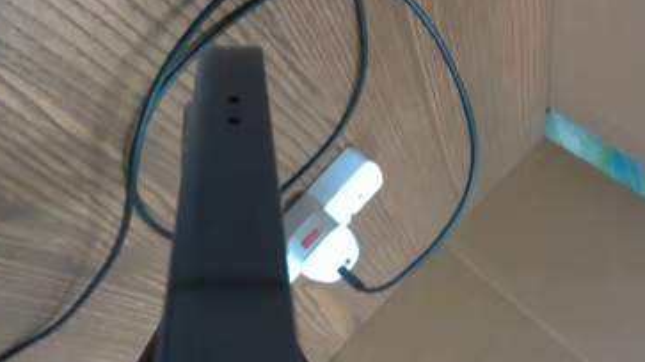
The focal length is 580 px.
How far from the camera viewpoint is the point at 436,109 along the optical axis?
0.576 metres

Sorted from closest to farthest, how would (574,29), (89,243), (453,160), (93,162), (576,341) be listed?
(93,162)
(89,243)
(574,29)
(453,160)
(576,341)

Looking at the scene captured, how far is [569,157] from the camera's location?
0.871m

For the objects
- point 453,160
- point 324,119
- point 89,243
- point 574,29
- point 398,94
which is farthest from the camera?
point 453,160

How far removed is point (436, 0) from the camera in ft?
1.487

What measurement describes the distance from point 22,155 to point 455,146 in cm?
50.0

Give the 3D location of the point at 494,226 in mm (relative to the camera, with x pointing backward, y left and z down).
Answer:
(-859, -236, 62)

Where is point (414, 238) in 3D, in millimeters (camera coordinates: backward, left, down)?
(-776, -115, 73)

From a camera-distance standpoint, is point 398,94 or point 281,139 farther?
point 398,94

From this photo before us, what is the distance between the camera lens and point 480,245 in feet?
2.799

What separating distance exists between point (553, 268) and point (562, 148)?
0.580ft

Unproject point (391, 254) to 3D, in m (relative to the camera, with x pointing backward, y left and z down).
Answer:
(-0.756, -0.084, 0.092)

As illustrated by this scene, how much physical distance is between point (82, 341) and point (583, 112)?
641 mm

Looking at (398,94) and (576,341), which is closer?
(398,94)

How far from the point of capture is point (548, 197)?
857 mm

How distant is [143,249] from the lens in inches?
15.33

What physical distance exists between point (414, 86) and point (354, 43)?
0.119 meters

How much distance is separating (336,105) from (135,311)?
0.720 feet

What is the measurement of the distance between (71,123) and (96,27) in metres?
0.055

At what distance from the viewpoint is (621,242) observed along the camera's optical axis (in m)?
0.811

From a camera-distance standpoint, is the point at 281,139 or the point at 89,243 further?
the point at 281,139

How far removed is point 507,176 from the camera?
0.881m

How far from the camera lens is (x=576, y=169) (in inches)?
33.91
